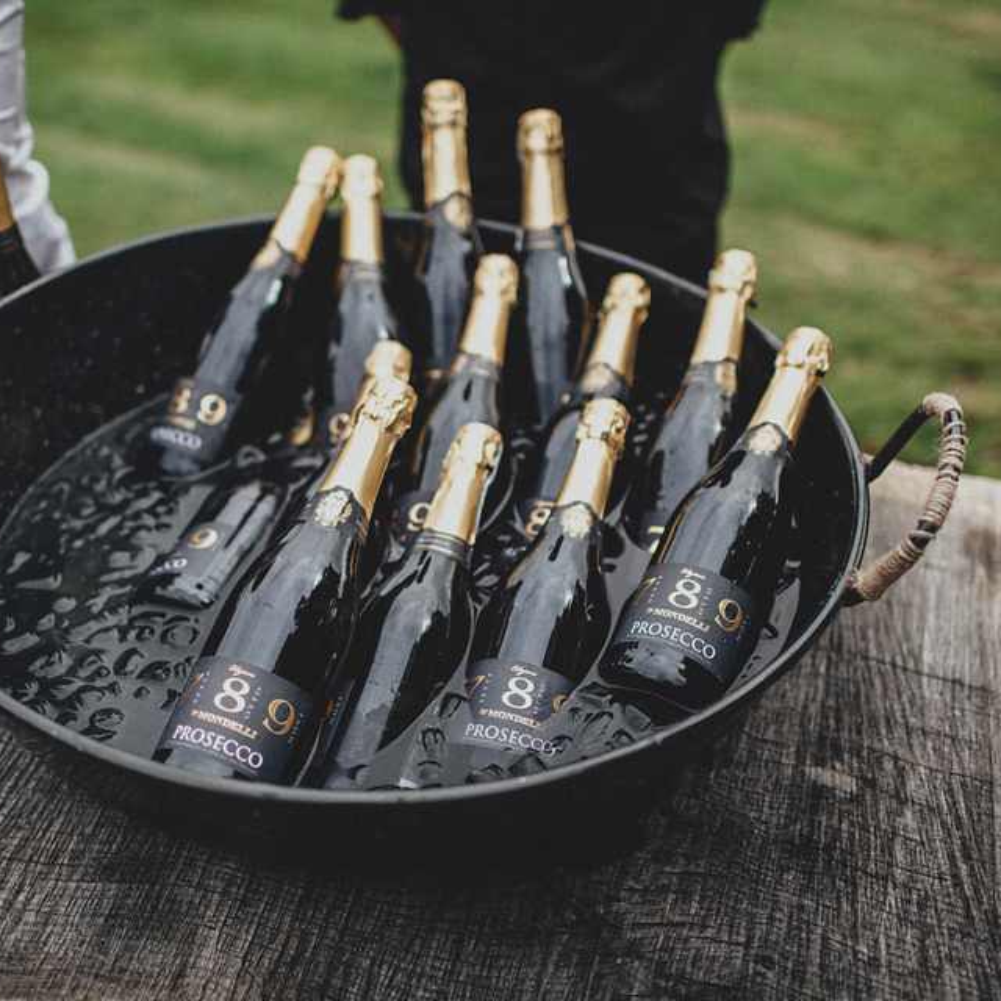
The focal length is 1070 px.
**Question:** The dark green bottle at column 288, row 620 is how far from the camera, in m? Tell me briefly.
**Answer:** 0.679 meters.

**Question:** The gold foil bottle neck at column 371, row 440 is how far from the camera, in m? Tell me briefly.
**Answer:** 0.740 meters.

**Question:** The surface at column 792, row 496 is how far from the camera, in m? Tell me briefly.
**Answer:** 0.757 meters.

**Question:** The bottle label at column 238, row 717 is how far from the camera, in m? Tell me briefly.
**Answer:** 0.571 meters.

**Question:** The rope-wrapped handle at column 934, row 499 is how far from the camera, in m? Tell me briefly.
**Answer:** 0.582 meters.

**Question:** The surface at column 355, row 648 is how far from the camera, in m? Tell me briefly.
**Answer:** 0.692 meters.

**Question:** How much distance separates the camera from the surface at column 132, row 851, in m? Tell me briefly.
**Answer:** It's about 0.654 meters away.

